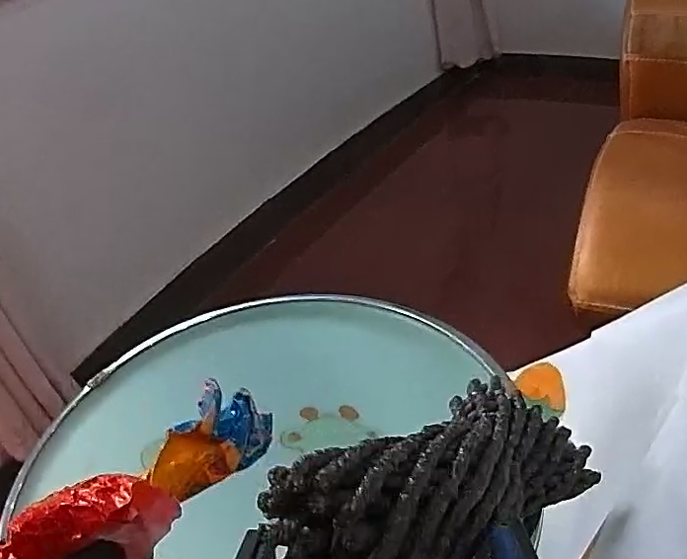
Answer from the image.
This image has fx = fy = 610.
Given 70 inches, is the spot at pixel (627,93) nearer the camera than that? Yes
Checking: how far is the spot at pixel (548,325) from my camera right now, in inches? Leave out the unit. 47.5
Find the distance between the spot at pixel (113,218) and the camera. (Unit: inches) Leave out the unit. 48.6
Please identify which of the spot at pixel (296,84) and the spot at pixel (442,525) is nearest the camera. spot at pixel (442,525)
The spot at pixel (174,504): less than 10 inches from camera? Yes
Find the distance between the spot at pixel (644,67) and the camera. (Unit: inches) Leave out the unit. 38.9
